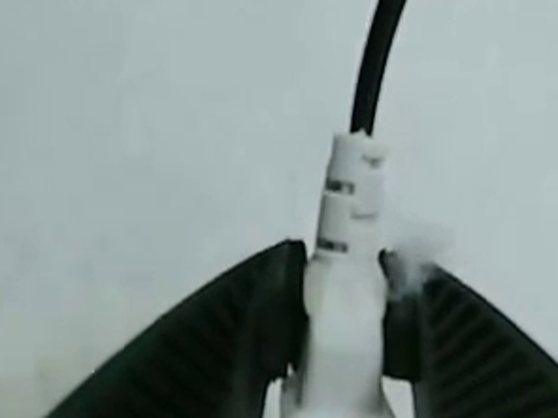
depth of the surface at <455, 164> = 26 centimetres
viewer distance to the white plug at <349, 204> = 13 centimetres
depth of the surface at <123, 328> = 26 centimetres
